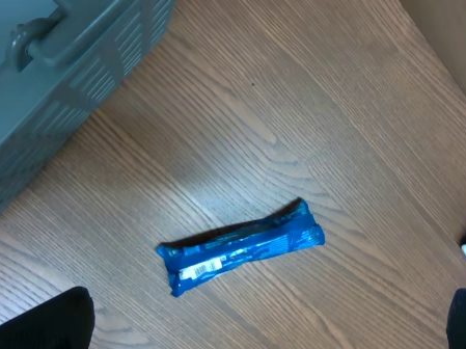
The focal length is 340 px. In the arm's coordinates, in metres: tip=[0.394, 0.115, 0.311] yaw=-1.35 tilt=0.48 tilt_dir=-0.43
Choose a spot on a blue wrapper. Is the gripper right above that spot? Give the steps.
Blue wrapper: pixel (286, 233)
Where the gripper would land: (185, 194)
Error right in the picture ≈ 0.115 m
Error up in the picture ≈ -0.046 m
Picture right, in the arm's axes = (cos(yaw), sin(yaw)) = (cos(-1.35), sin(-1.35)) = (0.219, -0.976)
Picture up, in the arm's axes = (-sin(yaw), cos(yaw)) = (0.976, 0.219)
Move = error right × picture right + error up × picture up = 0.115 × (0.219, -0.976) + (-0.046) × (0.976, 0.219) = (-0.020, -0.122) m
Goal = tip + move = (0.394, 0.115) + (-0.020, -0.122) = (0.374, -0.007) m
Length of the move = √((-0.020)² + (-0.122)²) = 0.124 m
Lined up (within 0.02 m)? 0.124 ≥ 0.02, so no
